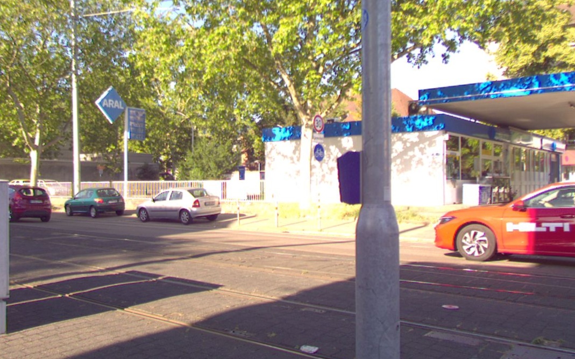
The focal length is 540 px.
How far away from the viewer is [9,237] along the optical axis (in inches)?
187

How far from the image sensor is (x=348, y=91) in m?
20.7

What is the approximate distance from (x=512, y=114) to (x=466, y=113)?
2750 mm

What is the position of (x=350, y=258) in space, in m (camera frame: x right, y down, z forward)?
(1.13, 1.40, 9.95)

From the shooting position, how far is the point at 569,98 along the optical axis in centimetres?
2303

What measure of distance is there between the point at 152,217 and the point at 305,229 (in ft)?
24.5

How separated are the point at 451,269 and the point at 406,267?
0.69 meters

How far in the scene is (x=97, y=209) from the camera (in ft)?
81.0

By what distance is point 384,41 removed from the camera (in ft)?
6.24

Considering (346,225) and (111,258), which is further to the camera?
(346,225)

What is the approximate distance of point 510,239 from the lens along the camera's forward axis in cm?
964

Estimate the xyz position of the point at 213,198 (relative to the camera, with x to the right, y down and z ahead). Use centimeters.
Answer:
(-299, 76, 2145)

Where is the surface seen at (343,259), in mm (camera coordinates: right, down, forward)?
(983, 1391, 9766)

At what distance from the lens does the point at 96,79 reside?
101ft

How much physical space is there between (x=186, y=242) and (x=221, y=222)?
9388 mm

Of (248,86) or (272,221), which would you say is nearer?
(272,221)

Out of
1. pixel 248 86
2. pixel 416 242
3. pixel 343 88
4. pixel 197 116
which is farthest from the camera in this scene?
pixel 197 116

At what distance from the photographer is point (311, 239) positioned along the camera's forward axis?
600 inches

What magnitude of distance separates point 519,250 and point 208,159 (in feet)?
78.6

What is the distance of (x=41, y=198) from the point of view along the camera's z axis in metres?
19.6

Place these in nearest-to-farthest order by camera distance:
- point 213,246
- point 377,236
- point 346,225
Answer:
point 213,246 → point 377,236 → point 346,225

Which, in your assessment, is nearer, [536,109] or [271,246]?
[271,246]

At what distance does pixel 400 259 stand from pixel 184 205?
12.6 m
